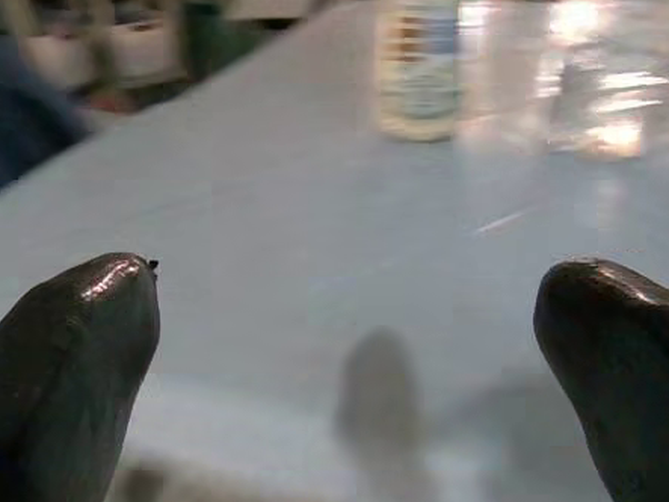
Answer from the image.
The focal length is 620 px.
Q1. The spot at pixel (118, 300) or the spot at pixel (668, 139), which one's closer?
A1. spot at pixel (118, 300)

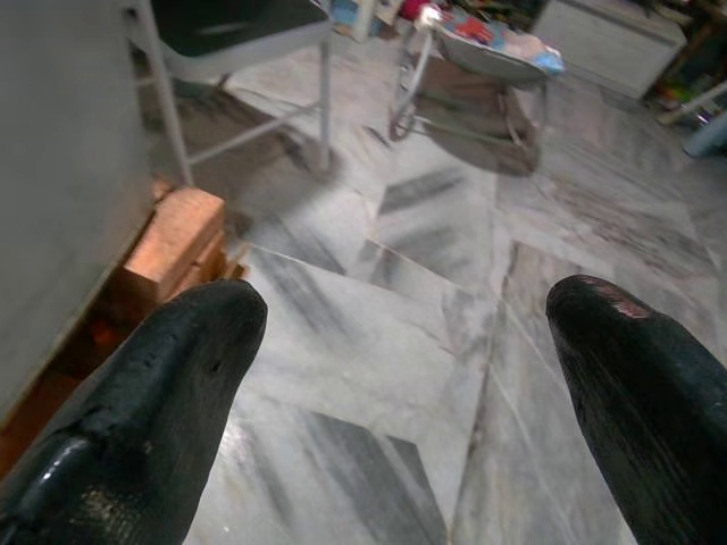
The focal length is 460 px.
Q2. The spot at pixel (144, 19) or the spot at pixel (258, 257), which one's closer?
A2. spot at pixel (144, 19)

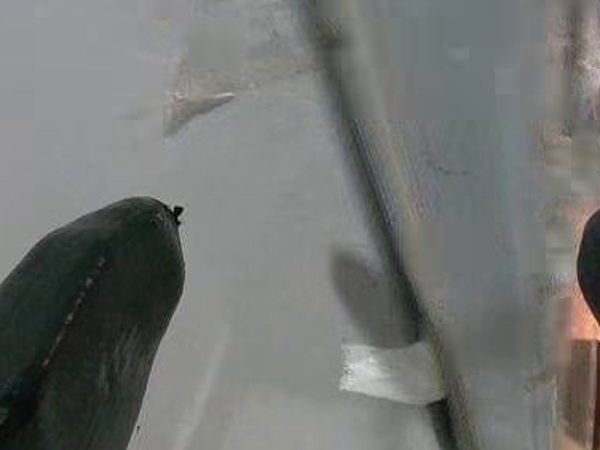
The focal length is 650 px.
Q3. The spot at pixel (457, 254) or the spot at pixel (591, 276), which one's closer?
A3. spot at pixel (591, 276)

